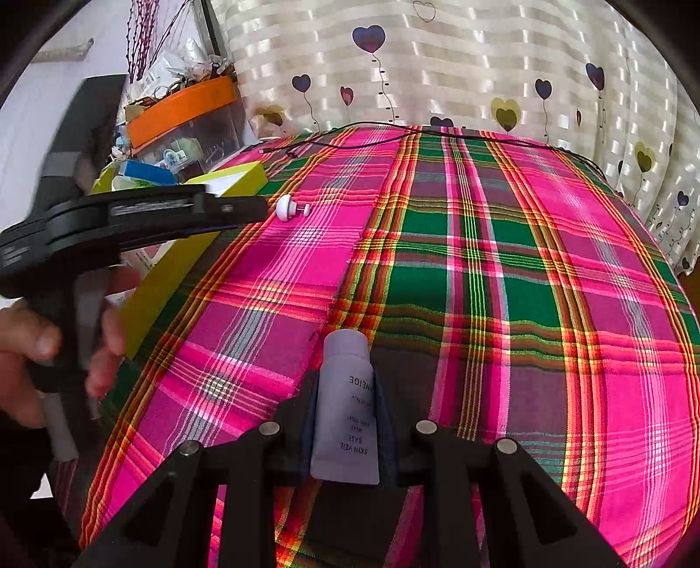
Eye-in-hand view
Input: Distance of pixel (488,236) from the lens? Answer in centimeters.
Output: Roughly 18.6 centimeters.
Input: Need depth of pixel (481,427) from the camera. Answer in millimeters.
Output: Approximately 104 millimeters.
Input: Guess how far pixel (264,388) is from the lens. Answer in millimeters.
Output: The camera is 137 millimeters from pixel (264,388).
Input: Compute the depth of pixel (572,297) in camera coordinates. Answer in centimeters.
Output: It's roughly 13.5 centimeters from the lens.
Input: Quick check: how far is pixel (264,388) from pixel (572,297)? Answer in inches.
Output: 8.0 inches or so.
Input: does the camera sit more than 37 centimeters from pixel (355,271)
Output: no
